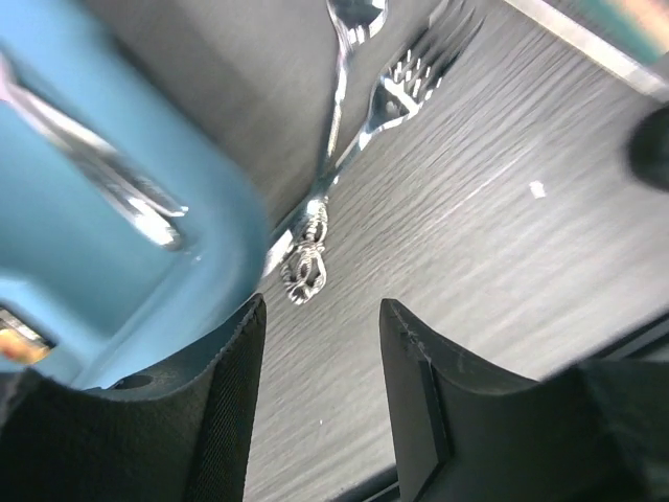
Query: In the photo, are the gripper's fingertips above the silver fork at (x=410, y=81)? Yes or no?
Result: No
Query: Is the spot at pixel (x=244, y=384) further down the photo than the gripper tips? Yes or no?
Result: Yes
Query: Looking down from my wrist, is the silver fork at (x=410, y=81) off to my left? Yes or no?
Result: No
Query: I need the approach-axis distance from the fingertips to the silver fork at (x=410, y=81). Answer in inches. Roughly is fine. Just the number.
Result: 4
